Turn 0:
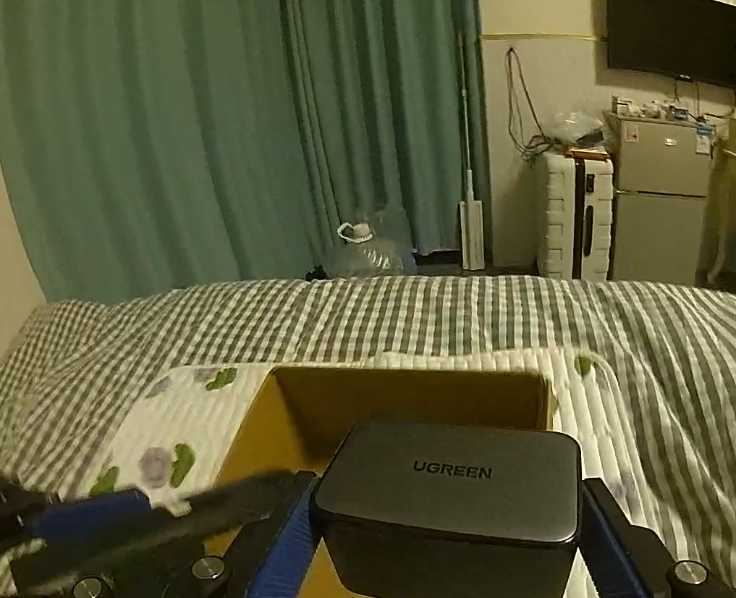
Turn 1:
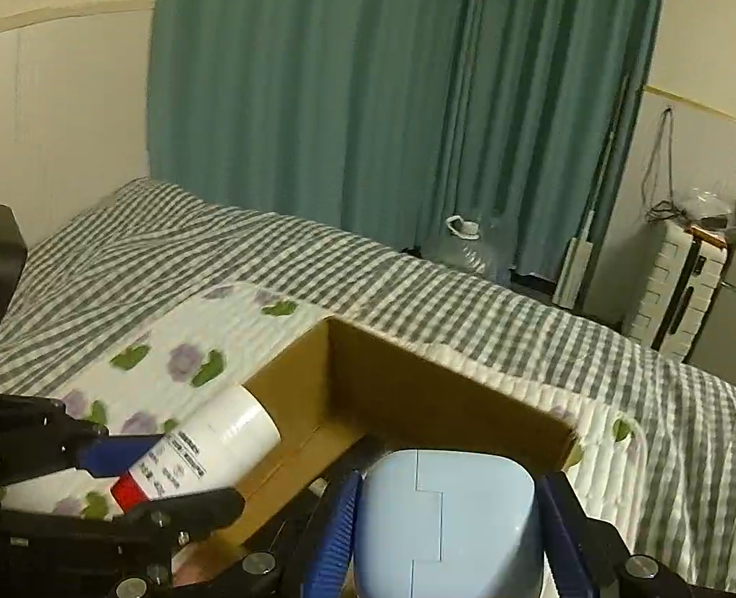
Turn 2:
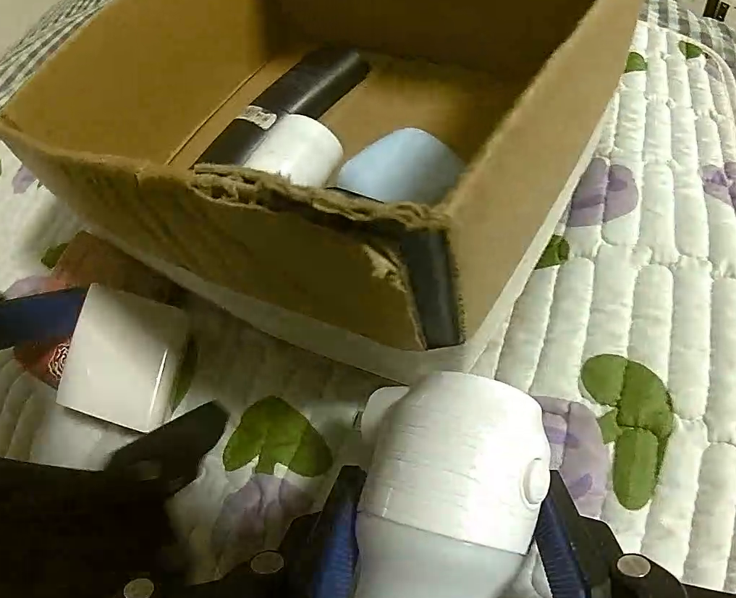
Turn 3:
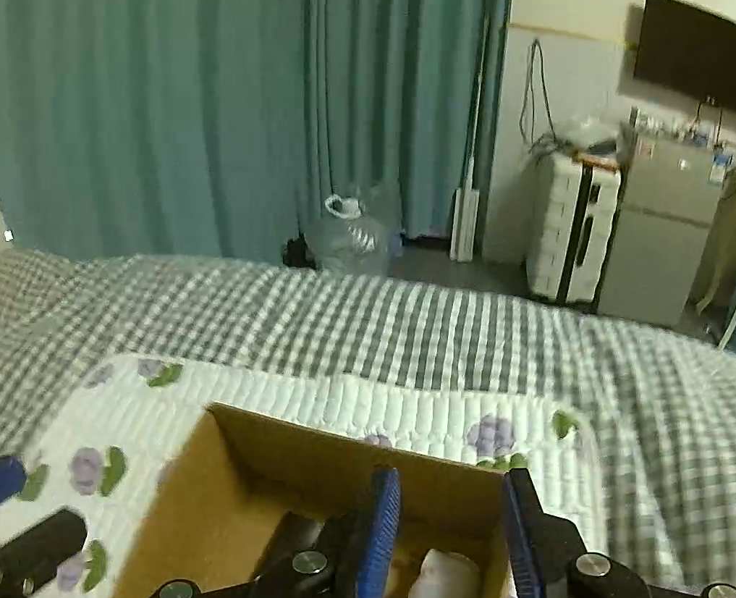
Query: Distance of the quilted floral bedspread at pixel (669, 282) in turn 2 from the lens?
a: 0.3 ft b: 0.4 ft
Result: b
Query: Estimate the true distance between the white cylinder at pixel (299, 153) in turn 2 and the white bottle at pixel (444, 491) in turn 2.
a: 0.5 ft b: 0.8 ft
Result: a
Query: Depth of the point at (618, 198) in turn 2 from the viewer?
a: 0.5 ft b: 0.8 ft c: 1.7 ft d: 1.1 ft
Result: a
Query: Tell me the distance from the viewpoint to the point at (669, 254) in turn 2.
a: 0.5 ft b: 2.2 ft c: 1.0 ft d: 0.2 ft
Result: a
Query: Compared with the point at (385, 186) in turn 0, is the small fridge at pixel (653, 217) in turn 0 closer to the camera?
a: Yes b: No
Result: a
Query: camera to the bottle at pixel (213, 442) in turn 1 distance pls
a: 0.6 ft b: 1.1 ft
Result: a
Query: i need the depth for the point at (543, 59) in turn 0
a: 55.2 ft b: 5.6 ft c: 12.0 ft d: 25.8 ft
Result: b
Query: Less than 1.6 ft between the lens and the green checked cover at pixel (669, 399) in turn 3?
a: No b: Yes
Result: b
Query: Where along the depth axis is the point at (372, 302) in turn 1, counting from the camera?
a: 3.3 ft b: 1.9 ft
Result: b
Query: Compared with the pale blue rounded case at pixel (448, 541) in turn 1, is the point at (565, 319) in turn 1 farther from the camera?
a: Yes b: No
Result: a
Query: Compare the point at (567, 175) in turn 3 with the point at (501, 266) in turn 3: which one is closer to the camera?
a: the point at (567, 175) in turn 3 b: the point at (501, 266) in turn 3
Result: a
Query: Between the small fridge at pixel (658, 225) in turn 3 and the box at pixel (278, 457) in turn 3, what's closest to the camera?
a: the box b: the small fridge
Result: a
